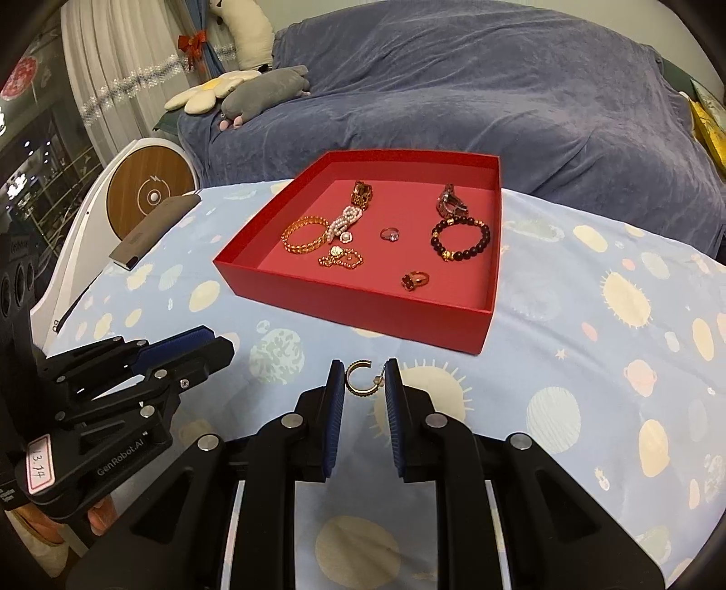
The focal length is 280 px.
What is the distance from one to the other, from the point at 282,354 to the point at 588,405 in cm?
23.8

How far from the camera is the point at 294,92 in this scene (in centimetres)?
99.9

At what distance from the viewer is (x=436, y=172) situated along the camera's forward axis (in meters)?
0.328

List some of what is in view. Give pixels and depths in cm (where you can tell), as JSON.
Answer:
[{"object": "gold bangle", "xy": [303, 235]}, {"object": "red tray", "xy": [363, 302], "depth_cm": 18.7}, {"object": "dark bead bracelet", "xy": [461, 239]}]

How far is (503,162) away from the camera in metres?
0.604

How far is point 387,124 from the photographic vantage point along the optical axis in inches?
26.84

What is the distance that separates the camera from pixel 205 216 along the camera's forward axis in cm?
41.6

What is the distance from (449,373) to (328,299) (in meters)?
0.101

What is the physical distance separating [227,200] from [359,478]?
469 millimetres

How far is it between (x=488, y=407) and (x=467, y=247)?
15.4cm

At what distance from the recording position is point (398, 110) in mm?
669

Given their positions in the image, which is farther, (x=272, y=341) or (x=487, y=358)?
(x=272, y=341)

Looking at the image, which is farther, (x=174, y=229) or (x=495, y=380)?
(x=174, y=229)

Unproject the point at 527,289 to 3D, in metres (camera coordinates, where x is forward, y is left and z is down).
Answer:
(0.209, -0.139, -0.005)

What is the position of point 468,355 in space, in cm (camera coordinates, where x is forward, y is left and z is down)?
(18.6, -7.5, 4.3)

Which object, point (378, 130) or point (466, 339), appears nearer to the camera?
point (466, 339)

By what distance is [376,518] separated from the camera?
12.5cm

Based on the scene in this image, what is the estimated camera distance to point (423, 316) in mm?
173
